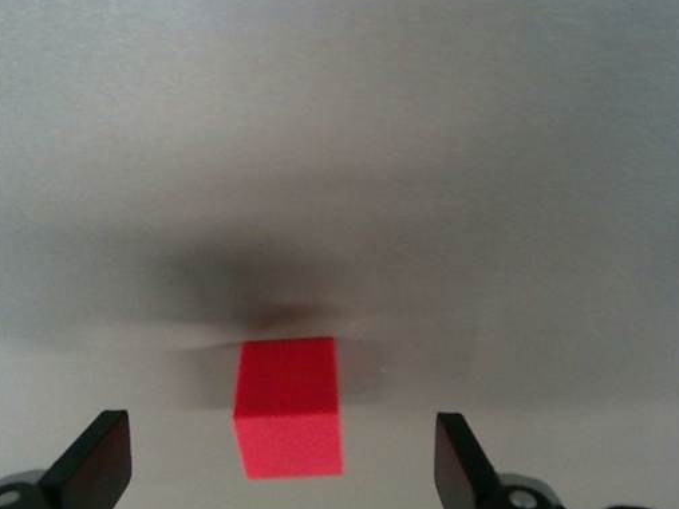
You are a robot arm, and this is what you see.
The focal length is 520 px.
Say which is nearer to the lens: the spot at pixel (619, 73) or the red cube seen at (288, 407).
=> spot at pixel (619, 73)
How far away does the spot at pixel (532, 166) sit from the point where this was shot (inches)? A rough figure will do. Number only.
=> 6
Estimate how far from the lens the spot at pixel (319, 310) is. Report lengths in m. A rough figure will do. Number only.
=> 0.18
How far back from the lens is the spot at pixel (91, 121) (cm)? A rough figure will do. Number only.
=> 14
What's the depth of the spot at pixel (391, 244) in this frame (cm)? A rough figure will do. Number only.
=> 17
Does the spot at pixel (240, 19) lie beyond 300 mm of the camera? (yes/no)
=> No
